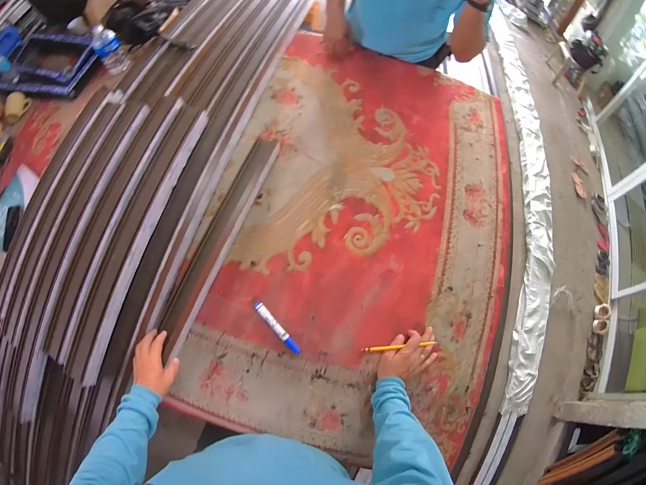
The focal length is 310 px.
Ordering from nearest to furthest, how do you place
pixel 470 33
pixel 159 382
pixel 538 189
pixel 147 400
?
1. pixel 147 400
2. pixel 159 382
3. pixel 470 33
4. pixel 538 189

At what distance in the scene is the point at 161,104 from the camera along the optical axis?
0.630 metres

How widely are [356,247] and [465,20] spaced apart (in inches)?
24.26

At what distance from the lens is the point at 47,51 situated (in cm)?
70.6

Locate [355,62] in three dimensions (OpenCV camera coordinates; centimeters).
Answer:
(12.9, -58.8, 89.8)

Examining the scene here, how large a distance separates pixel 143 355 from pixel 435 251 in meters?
0.704

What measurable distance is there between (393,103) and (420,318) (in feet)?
2.058

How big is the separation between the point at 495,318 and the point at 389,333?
315 mm

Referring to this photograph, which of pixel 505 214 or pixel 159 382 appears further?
pixel 505 214

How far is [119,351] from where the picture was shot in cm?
52.8

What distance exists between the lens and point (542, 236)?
1.603 m

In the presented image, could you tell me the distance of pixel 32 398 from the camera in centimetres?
41.9

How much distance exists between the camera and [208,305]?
0.658 m

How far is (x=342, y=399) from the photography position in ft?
2.067

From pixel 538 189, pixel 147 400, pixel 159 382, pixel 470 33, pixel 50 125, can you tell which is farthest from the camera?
pixel 538 189

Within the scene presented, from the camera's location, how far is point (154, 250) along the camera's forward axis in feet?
1.954

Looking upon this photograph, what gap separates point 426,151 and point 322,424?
2.483 feet

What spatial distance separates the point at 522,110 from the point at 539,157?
0.473 meters

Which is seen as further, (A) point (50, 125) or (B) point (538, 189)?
(B) point (538, 189)

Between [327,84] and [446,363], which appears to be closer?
[446,363]

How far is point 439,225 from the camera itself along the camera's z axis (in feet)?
2.548

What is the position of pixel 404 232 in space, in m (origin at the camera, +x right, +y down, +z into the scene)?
(0.205, -0.022, 0.758)

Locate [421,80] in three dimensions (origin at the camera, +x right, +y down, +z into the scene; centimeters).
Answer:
(35.7, -53.2, 90.9)
